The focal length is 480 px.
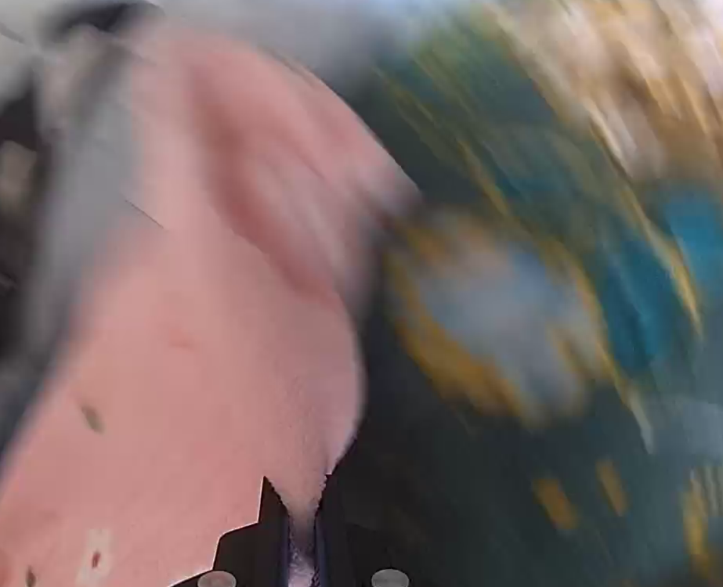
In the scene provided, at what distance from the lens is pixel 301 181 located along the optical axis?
0.17 metres

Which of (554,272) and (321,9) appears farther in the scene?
(321,9)

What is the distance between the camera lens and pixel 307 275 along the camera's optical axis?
158mm

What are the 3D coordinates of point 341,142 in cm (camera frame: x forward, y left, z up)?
(17.7, 0.6, 5.8)

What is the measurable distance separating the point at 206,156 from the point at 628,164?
0.18 m

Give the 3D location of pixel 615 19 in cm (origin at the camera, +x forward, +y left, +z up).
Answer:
(21.8, -15.0, 16.2)

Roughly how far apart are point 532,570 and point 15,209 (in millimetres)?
386

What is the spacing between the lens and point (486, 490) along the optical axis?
6.41 inches

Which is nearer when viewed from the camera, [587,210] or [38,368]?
[587,210]

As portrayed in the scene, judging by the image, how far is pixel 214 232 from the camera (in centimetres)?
16.6

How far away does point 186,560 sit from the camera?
0.14m

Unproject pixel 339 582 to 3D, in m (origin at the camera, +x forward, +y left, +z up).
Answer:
(0.076, 0.003, -0.052)

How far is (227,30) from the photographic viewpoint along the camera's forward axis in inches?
11.30

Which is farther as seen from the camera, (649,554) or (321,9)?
(321,9)

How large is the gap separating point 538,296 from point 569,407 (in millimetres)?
46

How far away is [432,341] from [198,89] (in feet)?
0.48

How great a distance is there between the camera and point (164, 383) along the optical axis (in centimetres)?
18.3

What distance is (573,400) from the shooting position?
0.532 feet

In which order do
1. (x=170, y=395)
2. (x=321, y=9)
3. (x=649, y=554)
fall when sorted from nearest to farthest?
(x=649, y=554) → (x=170, y=395) → (x=321, y=9)

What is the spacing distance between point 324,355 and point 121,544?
0.12m

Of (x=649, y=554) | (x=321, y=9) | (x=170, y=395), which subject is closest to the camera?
(x=649, y=554)

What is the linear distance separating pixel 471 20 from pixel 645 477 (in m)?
0.27

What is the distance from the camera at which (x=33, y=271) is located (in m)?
0.28
